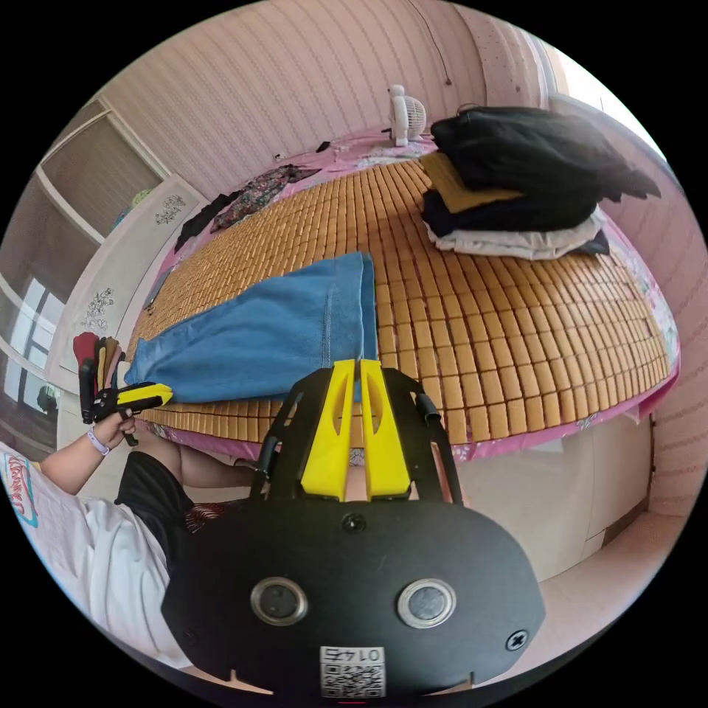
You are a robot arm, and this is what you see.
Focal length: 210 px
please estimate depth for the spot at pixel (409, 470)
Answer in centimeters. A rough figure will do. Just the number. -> 6
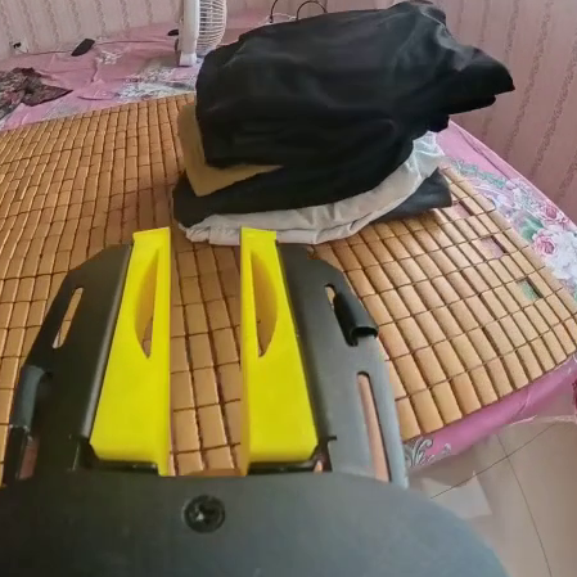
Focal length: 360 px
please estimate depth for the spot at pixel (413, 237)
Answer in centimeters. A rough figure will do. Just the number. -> 43
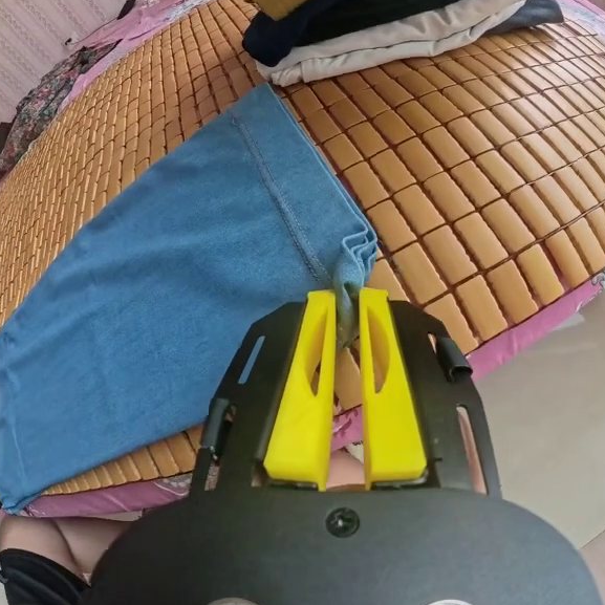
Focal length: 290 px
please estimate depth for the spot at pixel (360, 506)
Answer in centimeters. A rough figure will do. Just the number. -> 5
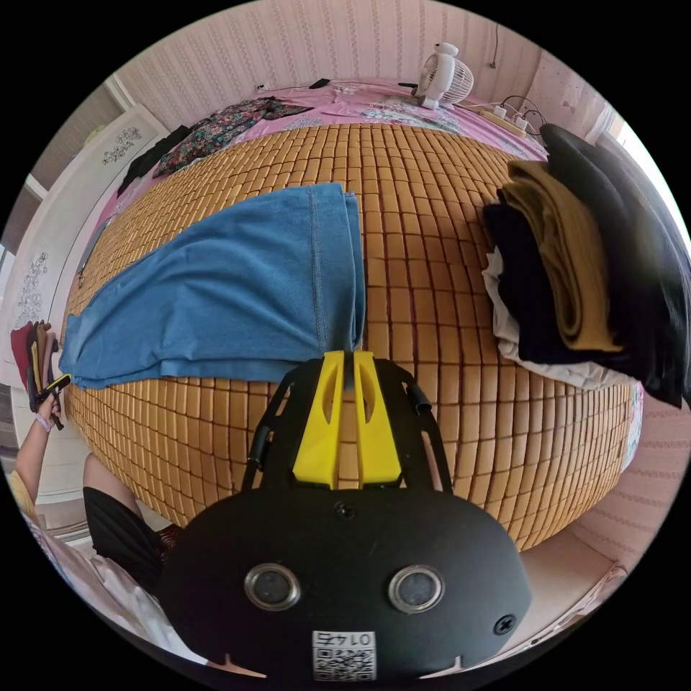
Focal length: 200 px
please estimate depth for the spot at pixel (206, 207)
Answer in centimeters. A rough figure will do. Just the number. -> 24
